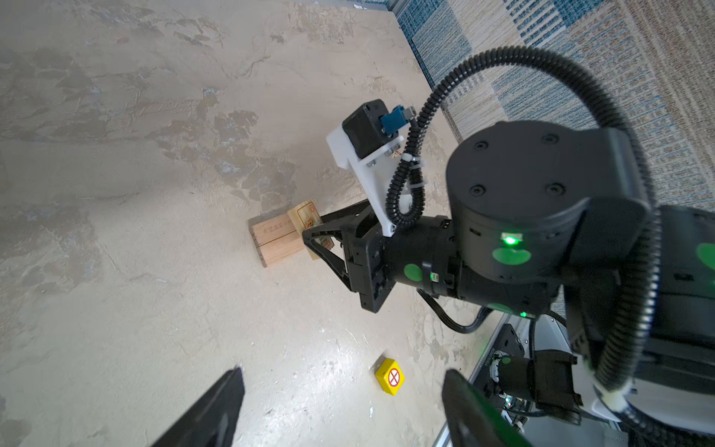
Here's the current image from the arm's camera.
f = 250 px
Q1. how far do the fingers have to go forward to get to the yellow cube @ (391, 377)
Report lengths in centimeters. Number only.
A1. 14.9

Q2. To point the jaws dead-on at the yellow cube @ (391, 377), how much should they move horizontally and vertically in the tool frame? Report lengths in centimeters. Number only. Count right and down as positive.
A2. (6.7, 24.9)

